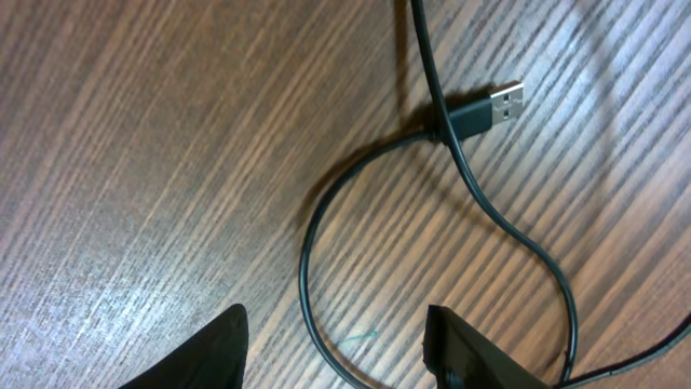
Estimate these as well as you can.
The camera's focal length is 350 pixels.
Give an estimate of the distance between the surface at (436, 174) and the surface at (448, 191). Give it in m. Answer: 0.009
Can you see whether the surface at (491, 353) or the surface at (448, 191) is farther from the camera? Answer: surface at (448, 191)
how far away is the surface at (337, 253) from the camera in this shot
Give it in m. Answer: 0.132
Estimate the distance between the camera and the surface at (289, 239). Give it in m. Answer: 0.128
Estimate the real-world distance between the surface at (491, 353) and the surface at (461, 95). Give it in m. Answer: 0.087
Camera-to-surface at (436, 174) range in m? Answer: 0.129
